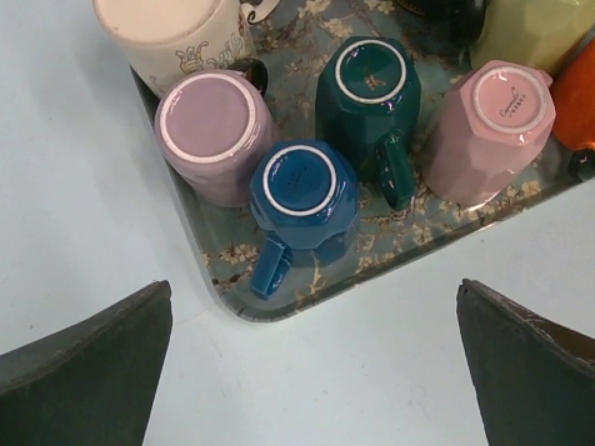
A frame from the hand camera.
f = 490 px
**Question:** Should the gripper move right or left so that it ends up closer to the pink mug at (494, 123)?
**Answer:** right

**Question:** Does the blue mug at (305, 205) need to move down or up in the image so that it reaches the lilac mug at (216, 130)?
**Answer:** up

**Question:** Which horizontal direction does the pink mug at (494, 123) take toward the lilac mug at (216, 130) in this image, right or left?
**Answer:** left

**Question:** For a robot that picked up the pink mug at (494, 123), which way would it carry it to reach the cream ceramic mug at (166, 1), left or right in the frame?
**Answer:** left

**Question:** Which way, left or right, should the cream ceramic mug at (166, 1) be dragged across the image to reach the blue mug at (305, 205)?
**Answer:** right

